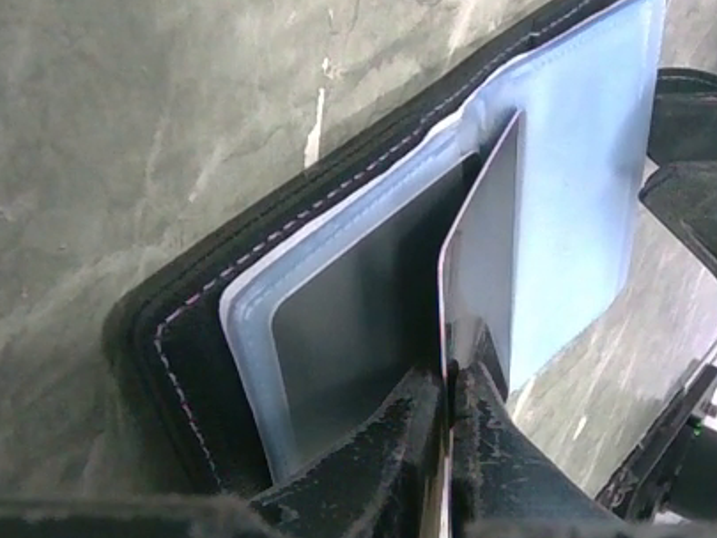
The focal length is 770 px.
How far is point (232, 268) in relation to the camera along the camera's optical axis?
4.16 inches

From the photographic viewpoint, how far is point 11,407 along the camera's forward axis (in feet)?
0.302

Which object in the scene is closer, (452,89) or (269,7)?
(269,7)

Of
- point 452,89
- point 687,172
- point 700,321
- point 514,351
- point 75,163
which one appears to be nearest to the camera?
point 75,163

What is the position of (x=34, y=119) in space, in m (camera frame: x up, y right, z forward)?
(0.015, -0.032, 0.083)

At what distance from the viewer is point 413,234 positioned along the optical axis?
13.6 centimetres

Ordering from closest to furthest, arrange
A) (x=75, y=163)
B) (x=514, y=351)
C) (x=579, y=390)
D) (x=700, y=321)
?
(x=75, y=163), (x=514, y=351), (x=579, y=390), (x=700, y=321)

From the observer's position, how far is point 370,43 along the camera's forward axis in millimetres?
119

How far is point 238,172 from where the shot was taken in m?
0.107

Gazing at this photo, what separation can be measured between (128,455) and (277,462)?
0.081ft

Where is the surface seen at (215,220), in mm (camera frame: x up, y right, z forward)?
(6, -19, 106)

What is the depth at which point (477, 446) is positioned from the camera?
0.097 metres

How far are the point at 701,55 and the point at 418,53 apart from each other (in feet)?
0.587

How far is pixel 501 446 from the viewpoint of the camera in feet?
0.317

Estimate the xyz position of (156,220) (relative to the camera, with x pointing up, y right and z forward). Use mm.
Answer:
(6, -24, 99)

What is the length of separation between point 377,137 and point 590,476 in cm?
27.5

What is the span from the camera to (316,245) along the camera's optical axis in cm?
11.6

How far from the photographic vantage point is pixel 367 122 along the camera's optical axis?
12.5cm

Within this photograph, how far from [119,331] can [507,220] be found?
3.55 inches

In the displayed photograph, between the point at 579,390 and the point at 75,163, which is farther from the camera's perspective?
the point at 579,390

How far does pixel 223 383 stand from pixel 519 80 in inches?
3.23

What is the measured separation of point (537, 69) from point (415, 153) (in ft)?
0.130

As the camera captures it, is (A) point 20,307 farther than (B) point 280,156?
No
